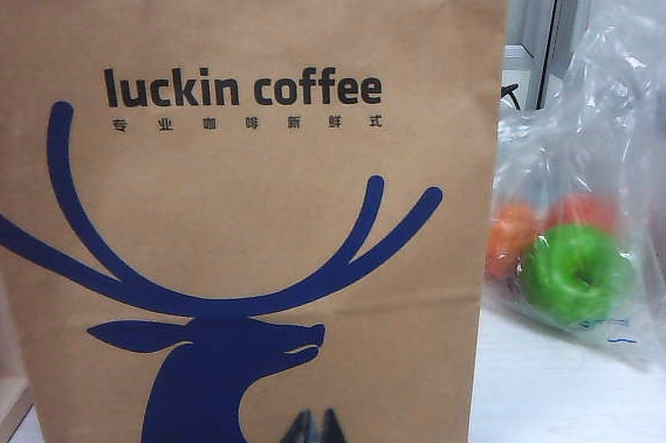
How far is the bag seen at (245, 165) from the end of the gripper fingers (metres)? Roughly is fine.
Answer: 0.14 m
